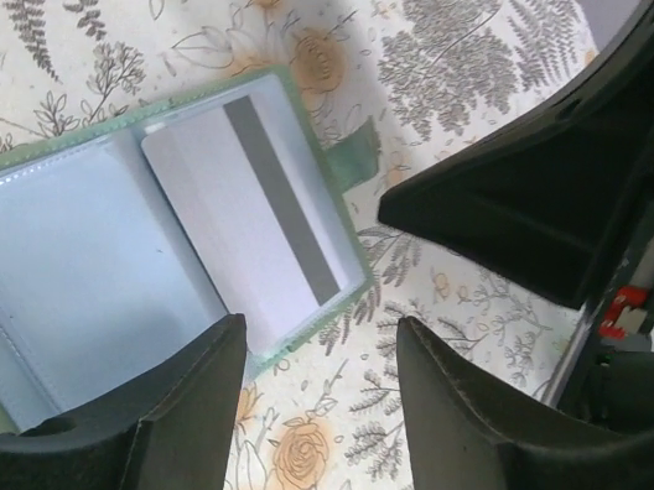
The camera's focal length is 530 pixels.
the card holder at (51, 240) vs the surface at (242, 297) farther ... surface at (242, 297)
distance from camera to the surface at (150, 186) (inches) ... 6.8
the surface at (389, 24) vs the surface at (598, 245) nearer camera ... surface at (598, 245)
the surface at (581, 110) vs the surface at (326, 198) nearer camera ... surface at (581, 110)
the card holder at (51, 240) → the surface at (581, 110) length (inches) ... 6.1
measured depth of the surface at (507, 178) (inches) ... 7.0
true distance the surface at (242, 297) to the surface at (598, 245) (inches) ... 4.7
